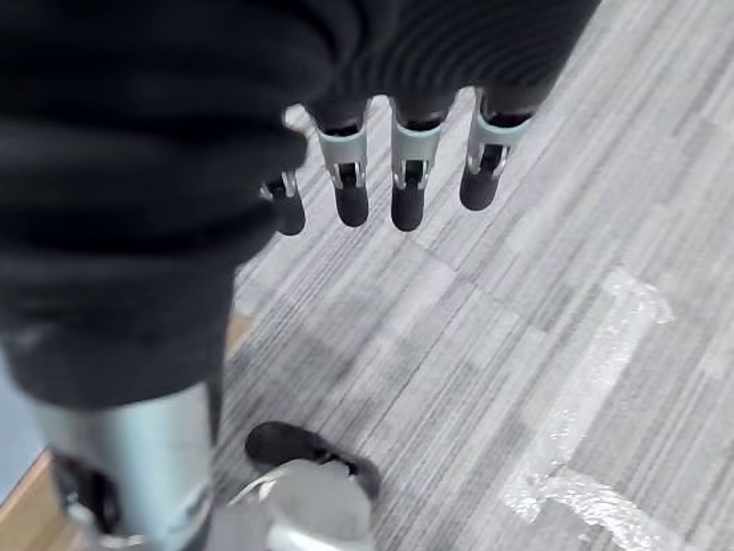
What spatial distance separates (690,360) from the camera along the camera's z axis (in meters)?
0.608

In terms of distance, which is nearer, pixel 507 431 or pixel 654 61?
pixel 507 431

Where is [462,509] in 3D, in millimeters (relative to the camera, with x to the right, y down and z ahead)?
(125, 309, 548)

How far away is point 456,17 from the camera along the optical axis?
0.067 m

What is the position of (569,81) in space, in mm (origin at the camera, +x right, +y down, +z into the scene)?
(347, -330, 744)

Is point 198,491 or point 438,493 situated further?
point 438,493

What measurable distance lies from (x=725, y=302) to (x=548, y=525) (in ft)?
1.370

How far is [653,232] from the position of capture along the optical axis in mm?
666

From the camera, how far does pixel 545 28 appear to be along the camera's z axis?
0.072 metres

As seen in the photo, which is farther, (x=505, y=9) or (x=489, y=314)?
(x=489, y=314)

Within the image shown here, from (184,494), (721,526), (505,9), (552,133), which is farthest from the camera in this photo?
(552,133)

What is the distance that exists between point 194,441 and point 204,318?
0.105 feet

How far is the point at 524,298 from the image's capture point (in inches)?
25.04

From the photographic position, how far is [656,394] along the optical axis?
1.948 ft

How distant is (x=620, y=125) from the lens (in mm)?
715

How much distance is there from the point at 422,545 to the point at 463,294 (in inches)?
13.50

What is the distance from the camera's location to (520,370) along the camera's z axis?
0.602 m

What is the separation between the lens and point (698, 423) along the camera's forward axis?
0.583 meters

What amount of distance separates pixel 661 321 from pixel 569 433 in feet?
0.717

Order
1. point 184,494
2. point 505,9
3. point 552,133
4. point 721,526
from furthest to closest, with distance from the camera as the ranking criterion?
point 552,133
point 721,526
point 184,494
point 505,9

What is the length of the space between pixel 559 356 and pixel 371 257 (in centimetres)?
30.8

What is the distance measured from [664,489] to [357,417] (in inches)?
16.43

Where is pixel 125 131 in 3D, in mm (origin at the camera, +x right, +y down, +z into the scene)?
(-28, -16, 48)
